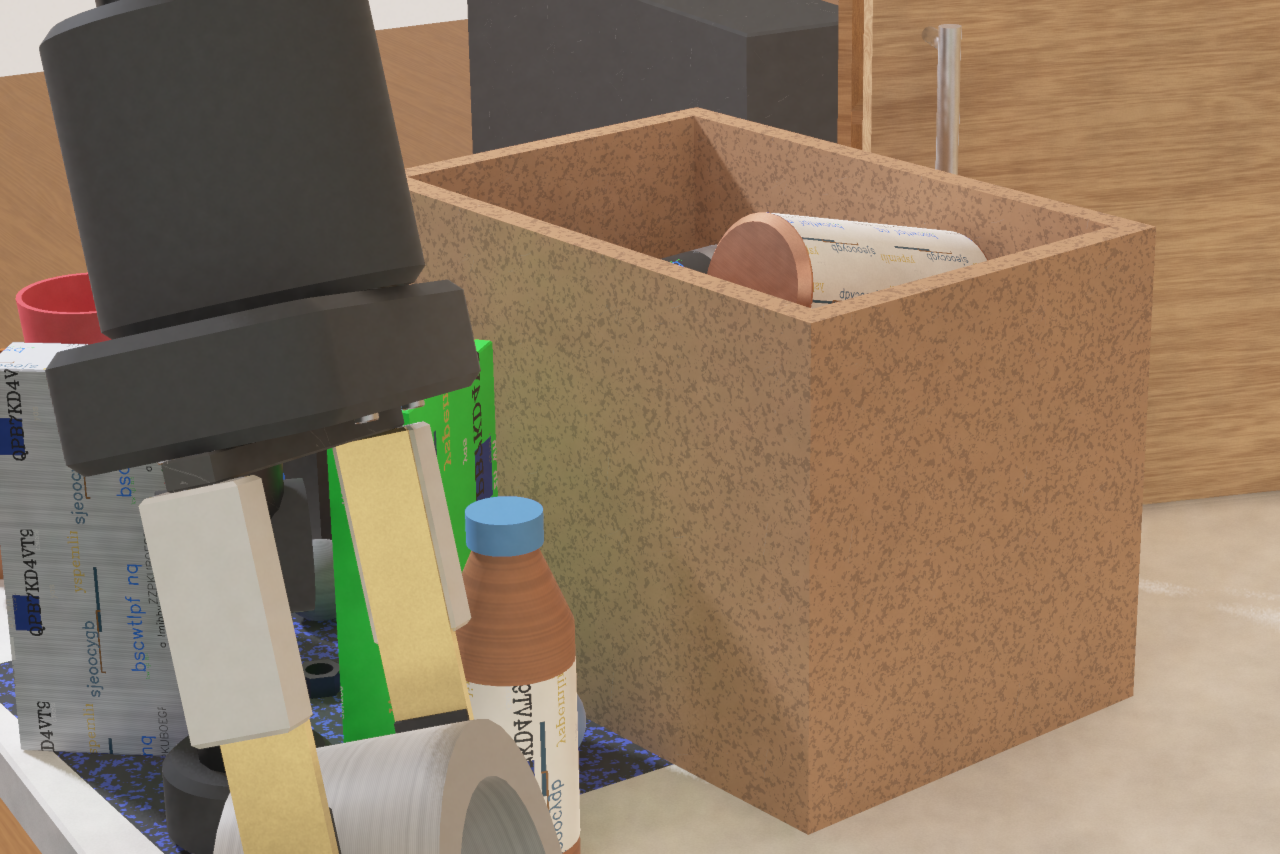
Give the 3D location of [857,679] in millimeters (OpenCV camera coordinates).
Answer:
(89, 103, 1142)

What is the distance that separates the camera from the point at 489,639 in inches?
42.01

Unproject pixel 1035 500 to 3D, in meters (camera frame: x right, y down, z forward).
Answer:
(0.168, 0.031, 1.186)

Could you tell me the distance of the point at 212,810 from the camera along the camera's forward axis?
1120mm

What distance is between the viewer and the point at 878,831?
1.150 metres

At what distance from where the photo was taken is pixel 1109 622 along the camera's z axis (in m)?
1.241

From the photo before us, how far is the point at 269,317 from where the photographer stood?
0.517 meters

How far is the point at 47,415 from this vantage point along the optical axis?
1174 mm

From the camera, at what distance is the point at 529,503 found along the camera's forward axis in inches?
42.57

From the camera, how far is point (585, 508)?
121.7 cm

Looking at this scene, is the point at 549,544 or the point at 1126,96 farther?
the point at 1126,96

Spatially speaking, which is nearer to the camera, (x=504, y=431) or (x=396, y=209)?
(x=396, y=209)

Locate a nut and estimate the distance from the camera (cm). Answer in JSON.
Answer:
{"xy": [322, 678], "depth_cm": 127.4}

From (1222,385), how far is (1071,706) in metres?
0.295

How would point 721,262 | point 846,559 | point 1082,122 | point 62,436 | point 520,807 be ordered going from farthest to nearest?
1. point 1082,122
2. point 721,262
3. point 846,559
4. point 520,807
5. point 62,436

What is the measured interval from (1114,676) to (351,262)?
0.764m

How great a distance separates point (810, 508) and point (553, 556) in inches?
7.15

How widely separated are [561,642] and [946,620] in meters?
0.183
